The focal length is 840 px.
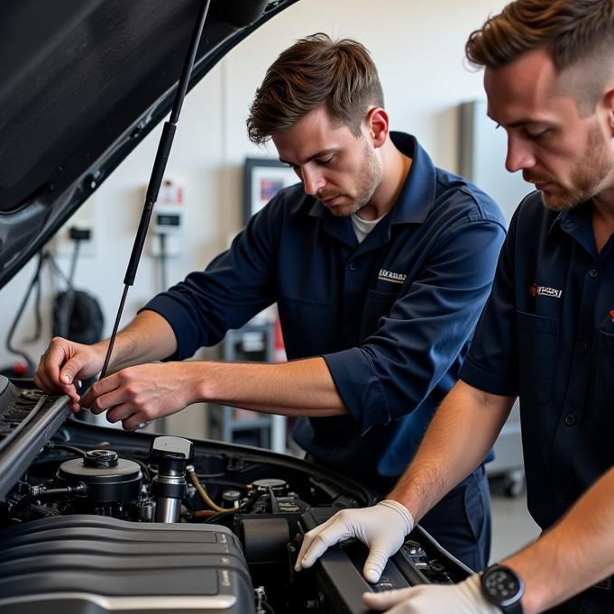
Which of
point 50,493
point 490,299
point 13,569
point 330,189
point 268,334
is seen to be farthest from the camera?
point 268,334

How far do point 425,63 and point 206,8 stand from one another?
13.6 ft

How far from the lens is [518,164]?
1.22 meters

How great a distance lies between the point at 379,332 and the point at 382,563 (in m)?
0.61

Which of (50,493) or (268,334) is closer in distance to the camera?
(50,493)

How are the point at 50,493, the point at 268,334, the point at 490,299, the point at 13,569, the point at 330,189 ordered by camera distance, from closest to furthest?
the point at 13,569
the point at 50,493
the point at 490,299
the point at 330,189
the point at 268,334

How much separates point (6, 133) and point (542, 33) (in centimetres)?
75

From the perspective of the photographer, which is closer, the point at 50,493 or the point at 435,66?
the point at 50,493

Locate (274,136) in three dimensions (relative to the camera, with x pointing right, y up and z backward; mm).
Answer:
(-66, 355, -1784)

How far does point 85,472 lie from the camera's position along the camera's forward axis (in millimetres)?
1373

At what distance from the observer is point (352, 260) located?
6.25ft

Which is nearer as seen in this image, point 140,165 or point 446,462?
point 446,462

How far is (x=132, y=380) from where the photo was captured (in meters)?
1.53

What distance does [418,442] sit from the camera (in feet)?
5.98

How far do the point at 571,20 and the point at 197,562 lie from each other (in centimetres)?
86

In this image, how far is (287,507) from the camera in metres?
1.46

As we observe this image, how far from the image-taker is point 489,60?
119cm

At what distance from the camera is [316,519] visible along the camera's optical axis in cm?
133

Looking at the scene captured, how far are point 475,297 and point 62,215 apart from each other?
34.6 inches

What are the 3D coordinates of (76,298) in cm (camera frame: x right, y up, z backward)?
(-117, 4, -436)

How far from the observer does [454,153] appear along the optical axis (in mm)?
5240

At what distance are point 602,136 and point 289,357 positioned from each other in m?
1.03

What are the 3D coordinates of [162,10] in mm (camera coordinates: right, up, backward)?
(-205, 425, -1242)
